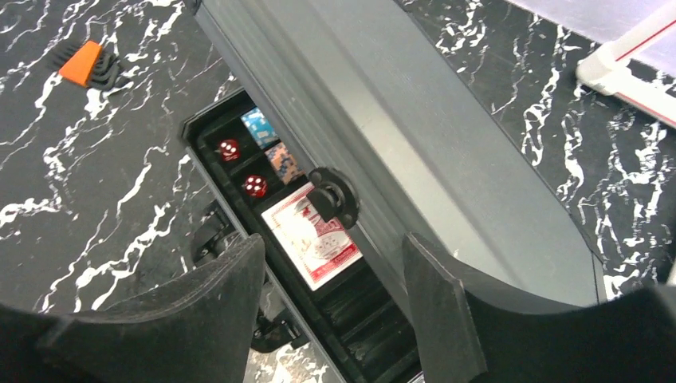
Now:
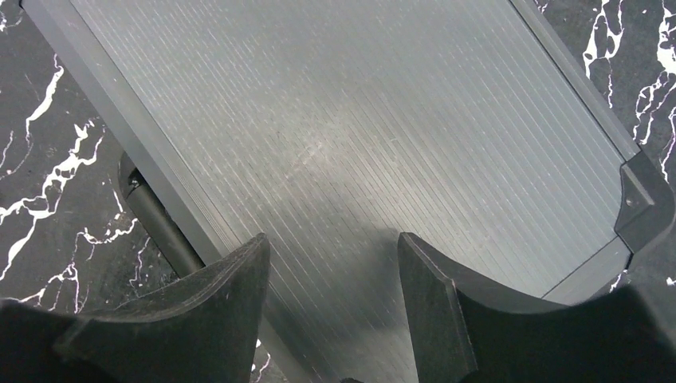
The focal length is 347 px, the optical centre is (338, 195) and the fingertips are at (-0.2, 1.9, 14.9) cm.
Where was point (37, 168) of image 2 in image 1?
[123, 238]
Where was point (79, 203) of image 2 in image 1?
[152, 269]
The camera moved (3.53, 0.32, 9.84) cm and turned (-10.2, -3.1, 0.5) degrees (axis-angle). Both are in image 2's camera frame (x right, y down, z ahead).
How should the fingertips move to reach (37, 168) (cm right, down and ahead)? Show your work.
Match in image 1: (123, 238)
Lens distortion: small
Corrected for the turn = (123, 238) rotated by (10.2, 3.1, -0.5) degrees = (150, 177)
Shift in x = 150 - 37 = 113 px
Pixels from centre = 150 - 338 = -188 px
Depth = (focal length · move right - pixels from centre · move ahead) / shift = (347 · 3.53 - (-188) · 9.84) / 113 = (1224.91 - (-1849.92)) / 113 = 3074.83 / 113 = 27.2 cm
Right of the camera ≈ -24.0 cm
Down from the camera ≈ -2.1 cm
From the fingertips = (right, down, depth) - fingertips = (-24.0, -2.1, 27.2) - (-0.2, 1.9, 14.9) = (-23.8, -4.0, 12.3) cm
Between the fingers? no
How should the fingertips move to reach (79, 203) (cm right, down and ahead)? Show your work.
Match in image 1: (152, 269)
Lens distortion: small
Corrected for the turn = (152, 269) rotated by (10.2, 3.1, -0.5) degrees = (180, 206)
Shift in x = 180 - 79 = 101 px
Pixels from centre = 180 - 338 = -158 px
Depth = (focal length · move right - pixels from centre · move ahead) / shift = (347 · 3.53 - (-158) · 9.84) / 101 = (1224.91 - (-1554.72)) / 101 = 2779.63 / 101 = 27.5 cm
Right of the camera ≈ -20.9 cm
Down from the camera ≈ 0.6 cm
From the fingertips = (right, down, depth) - fingertips = (-20.9, 0.6, 27.5) - (-0.2, 1.9, 14.9) = (-20.7, -1.3, 12.6) cm
Between the fingers? no
